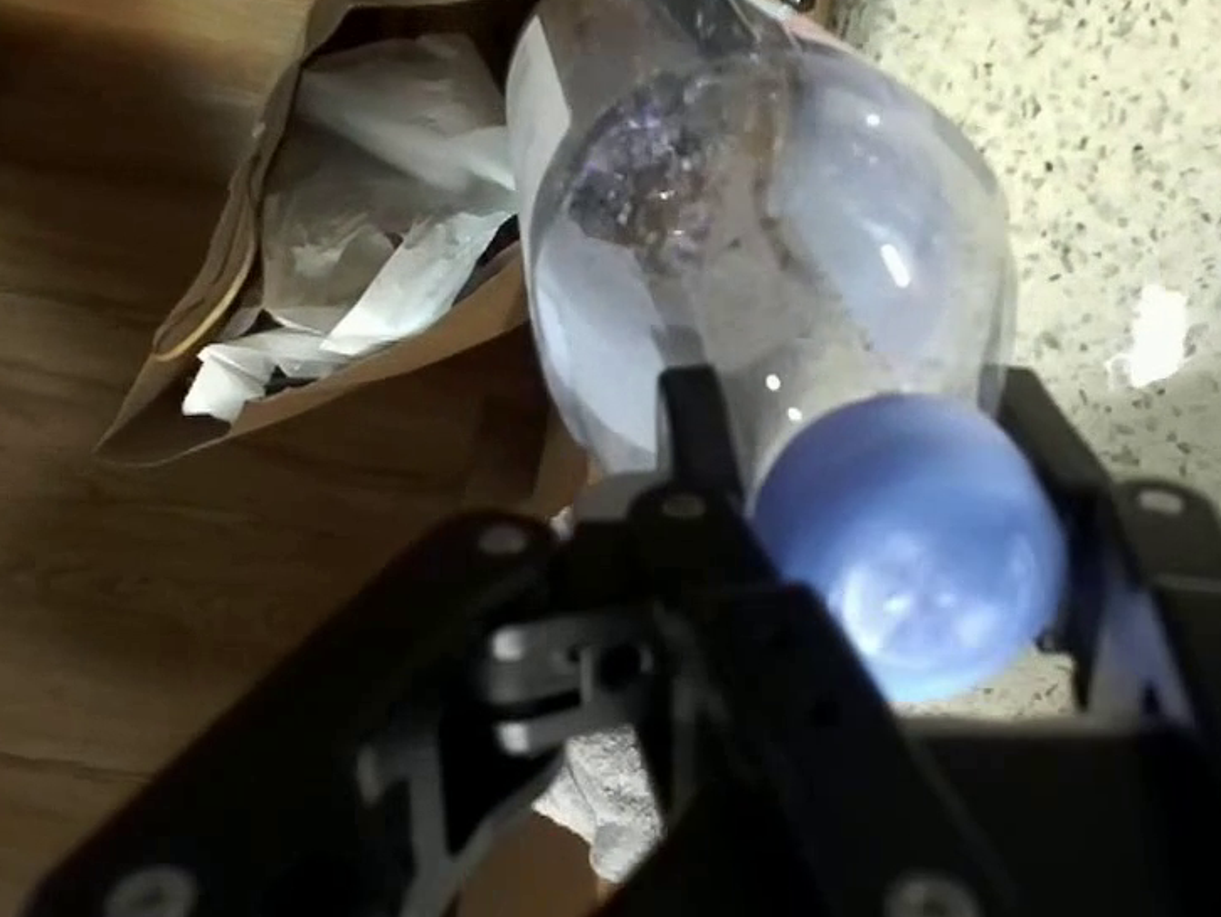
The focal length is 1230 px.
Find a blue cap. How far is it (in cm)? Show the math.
Pixel: (907, 520)
Endpoints: (822, 417), (1018, 652)
Size in pixels = sqrt((1018 - 822)**2 + (652 - 417)**2) = 306 px
True size ~ 3.4 cm
Depth = focal length * true size / size in pixels = 1230 * 3.4 / 306 = 13.7 cm
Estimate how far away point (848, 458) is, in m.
0.141
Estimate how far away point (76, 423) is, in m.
1.062
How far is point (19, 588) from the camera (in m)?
1.045
